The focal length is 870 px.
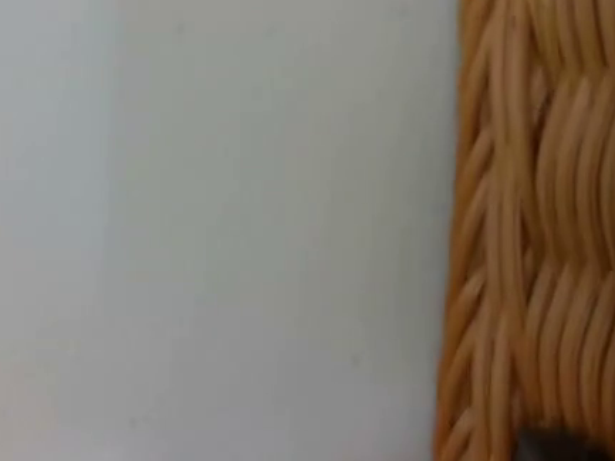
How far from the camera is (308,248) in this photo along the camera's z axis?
13.8cm

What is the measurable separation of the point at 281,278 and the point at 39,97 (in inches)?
1.79

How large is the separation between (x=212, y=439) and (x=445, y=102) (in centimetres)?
6.6

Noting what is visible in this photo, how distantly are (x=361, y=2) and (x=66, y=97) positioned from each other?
0.156ft

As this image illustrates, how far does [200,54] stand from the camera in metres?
0.128

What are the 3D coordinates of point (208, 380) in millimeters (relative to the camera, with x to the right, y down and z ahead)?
(-15, 23, 135)

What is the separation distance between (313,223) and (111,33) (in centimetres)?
4.2

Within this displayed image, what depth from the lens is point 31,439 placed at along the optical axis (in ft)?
0.411

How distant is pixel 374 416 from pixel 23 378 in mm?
58

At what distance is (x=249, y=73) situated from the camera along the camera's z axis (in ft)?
0.431

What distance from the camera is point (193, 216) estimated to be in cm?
13.1

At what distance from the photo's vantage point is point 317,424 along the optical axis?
14.3 centimetres

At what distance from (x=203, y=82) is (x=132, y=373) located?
1.76 inches

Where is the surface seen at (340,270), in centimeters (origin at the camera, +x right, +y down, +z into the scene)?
(0.5, 0.6, 14.1)

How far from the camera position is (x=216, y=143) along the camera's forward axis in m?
0.131

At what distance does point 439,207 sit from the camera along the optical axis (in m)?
0.146

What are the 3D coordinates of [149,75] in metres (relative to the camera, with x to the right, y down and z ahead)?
(-0.023, -0.022, 0.126)

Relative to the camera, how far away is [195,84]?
12.8 centimetres
